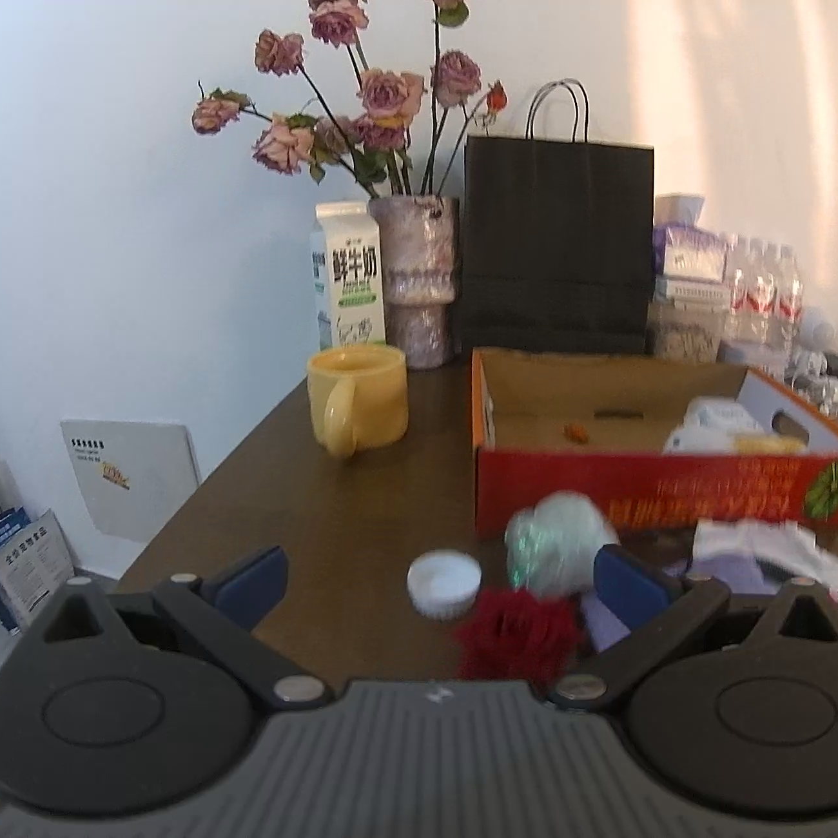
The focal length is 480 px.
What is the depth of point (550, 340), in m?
0.639
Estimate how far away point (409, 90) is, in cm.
44.5
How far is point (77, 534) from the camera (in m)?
1.096
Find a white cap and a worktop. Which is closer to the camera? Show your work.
White cap: pixel (444, 582), depth: about 26.6 cm
Worktop: pixel (330, 516), depth: about 35.2 cm
Depths: 26.6 < 35.2
Closer to the camera: white cap
